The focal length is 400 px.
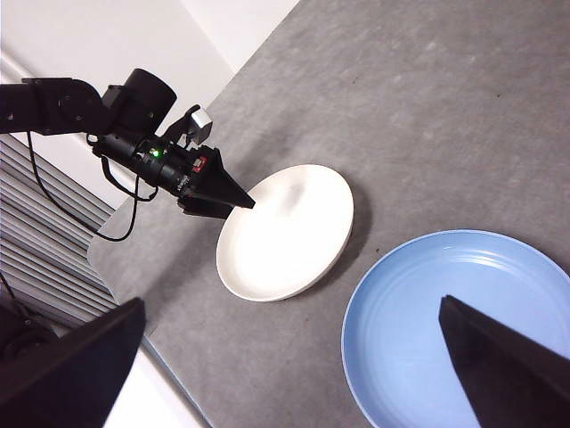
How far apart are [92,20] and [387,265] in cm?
123.8

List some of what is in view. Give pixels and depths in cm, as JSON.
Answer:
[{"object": "blue plate", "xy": [411, 325], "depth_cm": 37.0}, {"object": "white plate", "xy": [285, 232], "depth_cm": 52.4}]

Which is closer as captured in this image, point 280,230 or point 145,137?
point 145,137

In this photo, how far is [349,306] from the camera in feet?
1.276

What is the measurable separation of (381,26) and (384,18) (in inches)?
0.87

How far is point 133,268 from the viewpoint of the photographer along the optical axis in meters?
0.663

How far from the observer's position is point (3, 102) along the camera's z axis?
1.186 ft

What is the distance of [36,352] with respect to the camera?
0.087 meters

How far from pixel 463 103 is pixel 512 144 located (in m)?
0.093

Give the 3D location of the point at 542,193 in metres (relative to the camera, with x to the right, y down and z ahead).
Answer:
(0.240, -0.019, 0.387)

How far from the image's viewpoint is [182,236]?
0.646 m

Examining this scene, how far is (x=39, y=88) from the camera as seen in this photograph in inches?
14.90

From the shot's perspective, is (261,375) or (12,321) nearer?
(261,375)

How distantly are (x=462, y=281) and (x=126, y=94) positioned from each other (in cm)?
39.0

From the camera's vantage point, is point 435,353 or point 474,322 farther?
point 435,353

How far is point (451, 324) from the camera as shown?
0.371 feet

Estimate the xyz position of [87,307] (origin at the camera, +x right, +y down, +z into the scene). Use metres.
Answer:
(-0.684, 0.316, 1.352)

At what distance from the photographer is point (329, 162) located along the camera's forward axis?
567 millimetres
